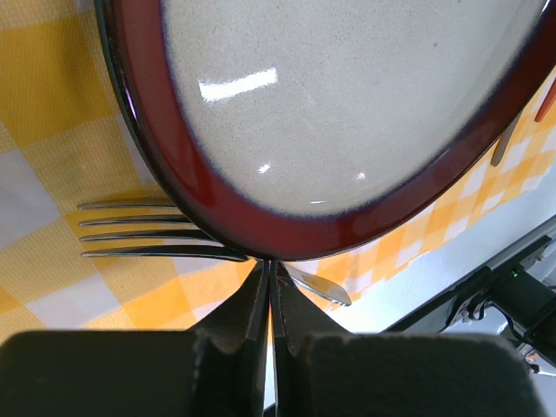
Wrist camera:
Prompt: What distance is the red-rimmed plate near 299,125 from the robot's fingertips?
1. 2.7 centimeters 2. 1.3 centimeters 3. 5.8 centimeters
Response: 3.

